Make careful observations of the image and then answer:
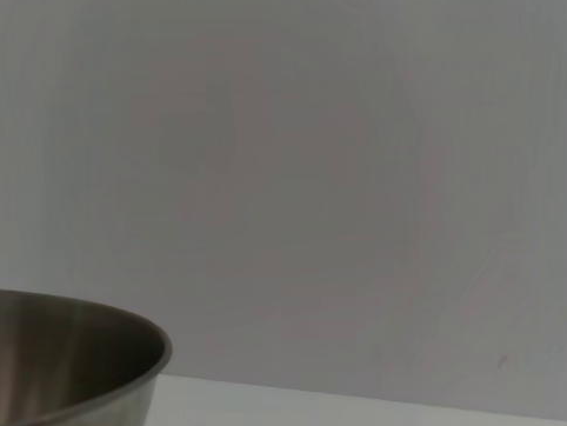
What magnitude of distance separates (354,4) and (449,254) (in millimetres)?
184

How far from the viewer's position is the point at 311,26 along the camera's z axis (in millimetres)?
489

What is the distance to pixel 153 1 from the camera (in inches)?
19.80

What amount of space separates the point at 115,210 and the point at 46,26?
0.462ft

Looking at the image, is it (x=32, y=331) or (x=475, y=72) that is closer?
(x=32, y=331)

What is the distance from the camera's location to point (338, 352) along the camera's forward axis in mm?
518

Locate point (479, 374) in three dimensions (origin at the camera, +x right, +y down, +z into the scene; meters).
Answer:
(0.138, 0.114, 0.505)

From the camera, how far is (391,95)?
0.487m

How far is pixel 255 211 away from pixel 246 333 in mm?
92

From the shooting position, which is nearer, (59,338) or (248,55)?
(59,338)

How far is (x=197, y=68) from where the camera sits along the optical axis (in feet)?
1.657

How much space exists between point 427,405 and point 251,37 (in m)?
0.290

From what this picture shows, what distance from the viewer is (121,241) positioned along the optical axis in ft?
1.749

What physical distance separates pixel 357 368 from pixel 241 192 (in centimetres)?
15.3

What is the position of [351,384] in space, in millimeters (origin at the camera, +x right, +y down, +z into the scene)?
(49, 124, 520)

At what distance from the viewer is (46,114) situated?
52.8cm

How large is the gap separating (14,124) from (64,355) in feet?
0.847

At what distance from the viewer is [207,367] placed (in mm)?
536

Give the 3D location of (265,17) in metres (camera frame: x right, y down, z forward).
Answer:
(-0.013, -0.136, 0.492)

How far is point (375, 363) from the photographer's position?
51.5 cm

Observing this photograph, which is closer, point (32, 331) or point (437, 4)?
point (32, 331)
